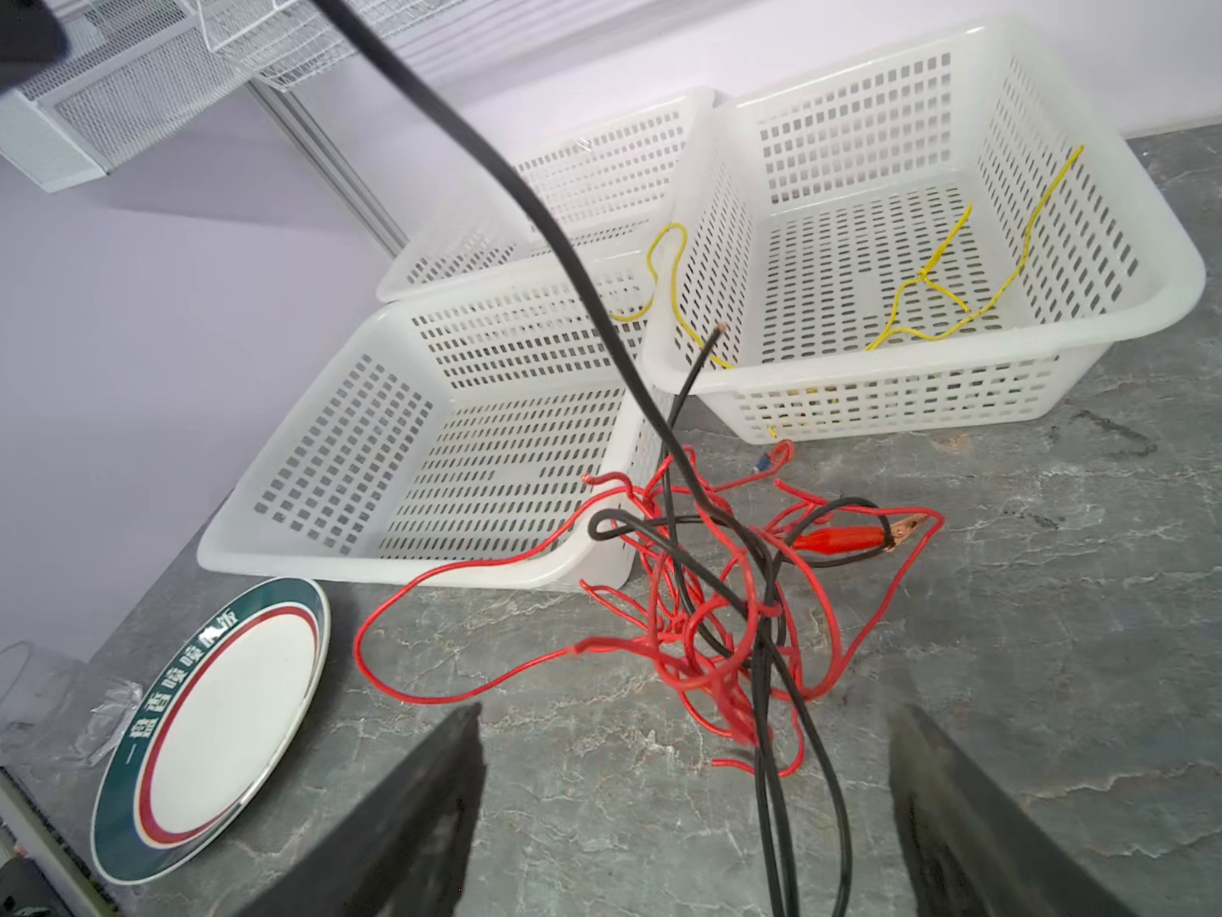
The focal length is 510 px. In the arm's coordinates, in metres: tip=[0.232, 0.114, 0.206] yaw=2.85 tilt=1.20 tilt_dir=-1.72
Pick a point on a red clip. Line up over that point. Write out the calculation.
Red clip: at (846, 539)
Spot straight below the gripper: (833, 840)
Offset right in the picture ≈ 0.036 m
Offset up in the picture ≈ 0.135 m
Picture right, in the arm's axes = (cos(yaw), sin(yaw)) = (cos(2.85), sin(2.85)) = (-0.958, 0.287)
Picture up, in the arm's axes = (-sin(yaw), cos(yaw)) = (-0.287, -0.958)
Move = offset right * picture right + offset up * picture up = 0.036 * (-0.958, 0.287) + 0.135 * (-0.287, -0.958) = (-0.073, -0.119) m
Target = tip + move = (0.232, 0.114) + (-0.073, -0.119) = (0.159, -0.005) m
Distance to move = sqrt((-0.073)^2 + (-0.119)^2) = 0.140 m
Lined up already (within 0.02 m)? 0.140 >= 0.02, so no
